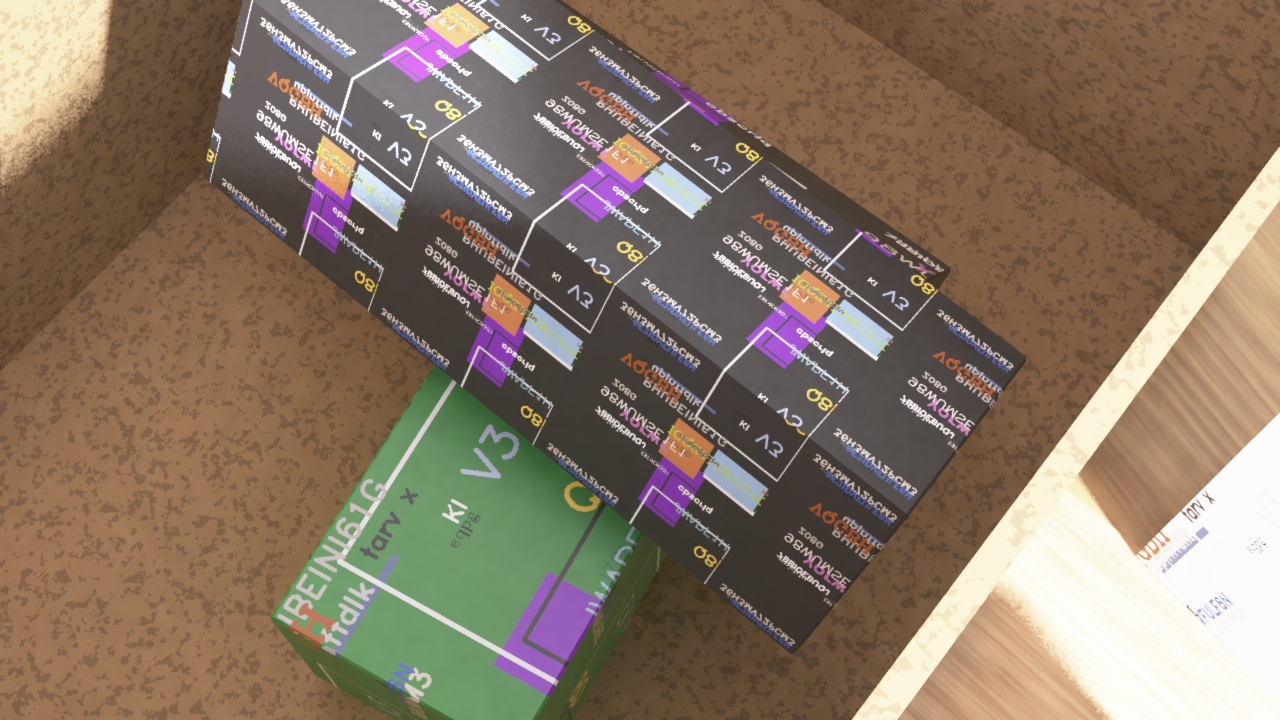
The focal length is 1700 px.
Camera-to-box at (611, 281) range in cm? 40.3 centimetres
How distant is point (355, 208) from the box at (611, 281) in cm? 7.9 centimetres
What depth does the camera see point (355, 208) at in cm? 44.0 centimetres
What's the distance to point (678, 150) from the camera position in cm? 44.1 centimetres
